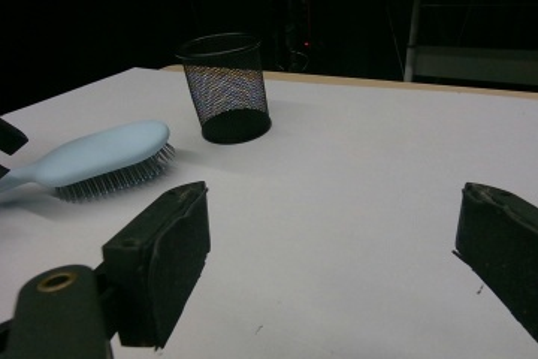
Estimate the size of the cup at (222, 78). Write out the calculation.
Real size ≈ 12.3 cm
Edge pixels: (216, 34), (232, 142)
Apparent size = sqrt((232 - 216)^2 + (142 - 34)^2) = 109 px
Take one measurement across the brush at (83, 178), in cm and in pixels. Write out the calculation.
Real size ≈ 6.1 cm
Edge pixels: (71, 140), (91, 200)
Apparent size = sqrt((91 - 71)^2 + (200 - 140)^2) = 63 px
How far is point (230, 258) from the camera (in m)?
0.225
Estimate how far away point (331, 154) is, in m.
0.328
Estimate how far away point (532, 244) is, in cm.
7.1
